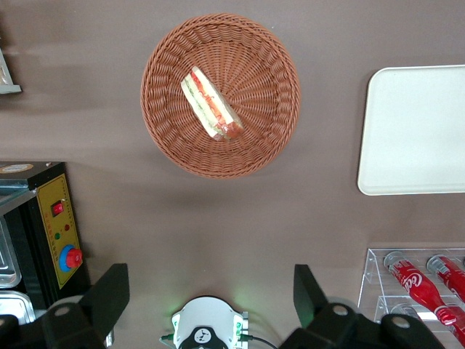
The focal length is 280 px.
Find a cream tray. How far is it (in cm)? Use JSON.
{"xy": [414, 131], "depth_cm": 58.4}
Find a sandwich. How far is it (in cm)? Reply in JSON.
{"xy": [211, 103], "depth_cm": 47.7}
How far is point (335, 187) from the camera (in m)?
0.630
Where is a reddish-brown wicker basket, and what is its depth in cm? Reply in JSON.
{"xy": [269, 138], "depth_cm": 56.4}
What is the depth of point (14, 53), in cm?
54.4
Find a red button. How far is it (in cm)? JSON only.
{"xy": [58, 209], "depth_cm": 58.5}
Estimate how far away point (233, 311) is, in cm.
72.2
